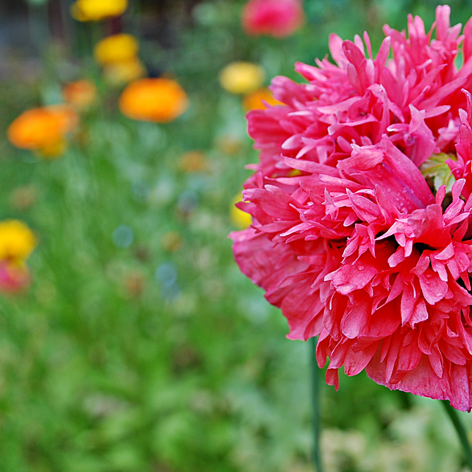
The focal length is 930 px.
Pixel (424, 182) is how far from the orange flower at (153, 100)? Use centimetres. Digits only. 46.2
what is distance of the orange flower at (153, 100) to the camera
Use centimetres. Digits only. 74.3
the depth at the yellow calendula blossom at (6, 241)? Use centimetres. Digits only. 68.8
